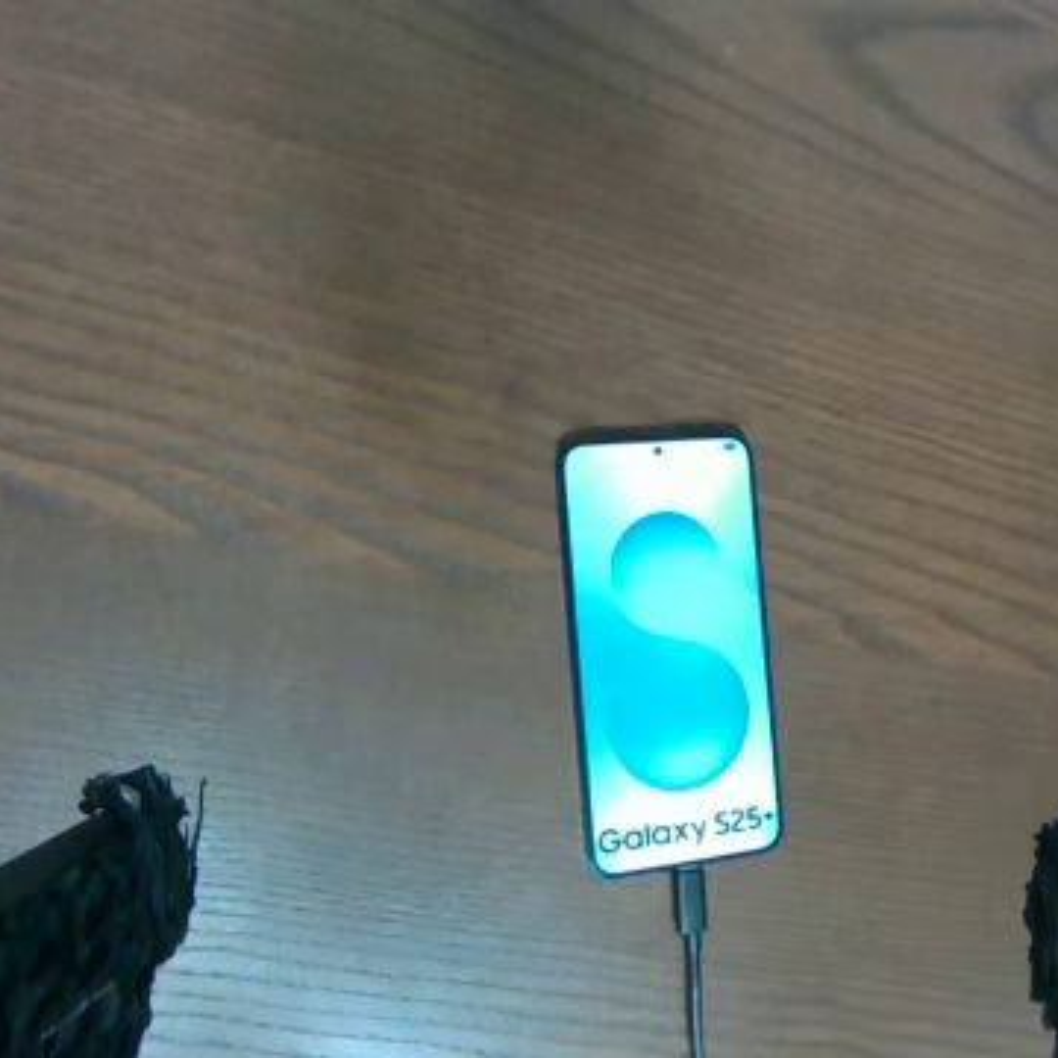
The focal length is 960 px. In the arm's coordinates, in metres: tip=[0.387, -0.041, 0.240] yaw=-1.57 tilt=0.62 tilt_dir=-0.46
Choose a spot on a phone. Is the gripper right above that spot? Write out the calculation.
Phone: at (656, 483)
Where the gripper would land: (391, 685)
Error right in the image: about 0.094 m
Error up in the image: about 0.074 m
Image right, in the arm's axes = (cos(yaw), sin(yaw)) = (cos(-1.57), sin(-1.57)) = (0.001, -1.000)
Image up, in the arm's axes = (-sin(yaw), cos(yaw)) = (1.000, 0.001)
Move = error right * image right + error up * image up = 0.094 * (0.001, -1.000) + 0.074 * (1.000, 0.001) = (0.074, -0.094) m
New position = tip + move = (0.387, -0.041) + (0.074, -0.094) = (0.461, -0.135) m
Length of the move = sqrt(0.074^2 + (-0.094)^2) = 0.120 m
Lined up (within 0.02 m)? 0.120 >= 0.02, so no
